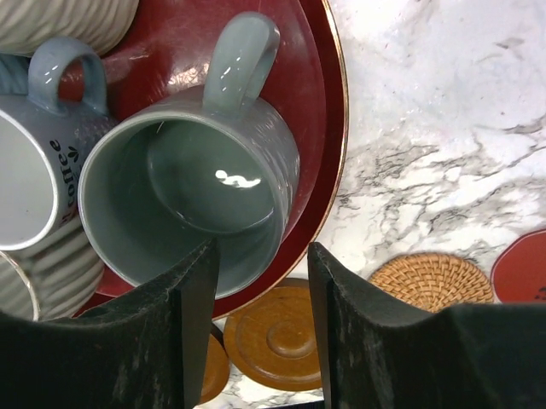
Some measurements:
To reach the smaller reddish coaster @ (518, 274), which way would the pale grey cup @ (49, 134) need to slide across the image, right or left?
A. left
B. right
B
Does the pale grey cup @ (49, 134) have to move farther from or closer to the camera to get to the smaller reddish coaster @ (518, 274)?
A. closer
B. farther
B
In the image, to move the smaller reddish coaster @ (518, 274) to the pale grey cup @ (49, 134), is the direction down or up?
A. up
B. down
A
